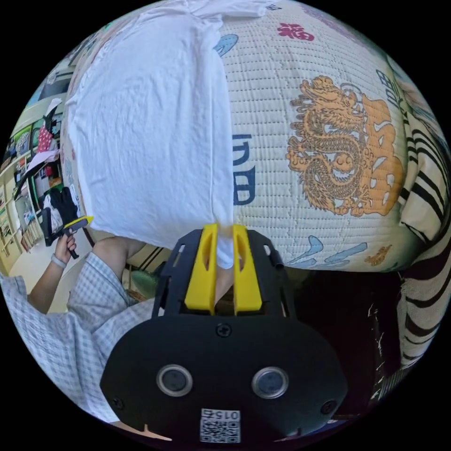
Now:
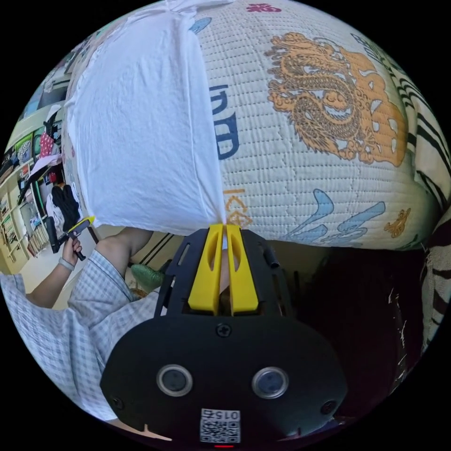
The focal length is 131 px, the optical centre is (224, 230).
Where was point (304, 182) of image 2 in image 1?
[302, 230]
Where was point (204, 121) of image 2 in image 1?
[225, 168]
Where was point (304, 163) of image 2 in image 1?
[305, 216]
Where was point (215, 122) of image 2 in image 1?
[235, 173]
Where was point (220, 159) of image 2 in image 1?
[237, 204]
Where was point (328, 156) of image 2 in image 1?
[325, 212]
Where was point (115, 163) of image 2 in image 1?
[125, 181]
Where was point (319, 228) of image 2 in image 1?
[310, 260]
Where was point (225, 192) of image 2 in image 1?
hidden
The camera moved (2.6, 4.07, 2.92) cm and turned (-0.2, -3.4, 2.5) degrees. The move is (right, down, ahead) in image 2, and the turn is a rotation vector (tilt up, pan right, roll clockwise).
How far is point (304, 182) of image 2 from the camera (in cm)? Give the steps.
Same point in image 1: (302, 230)
Lens distortion: too large to triangulate
Depth by eye ≈ 10.8 cm
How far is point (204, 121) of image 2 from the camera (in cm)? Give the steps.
Same point in image 1: (225, 168)
Lens distortion: too large to triangulate
Depth by eye ≈ 10.5 cm
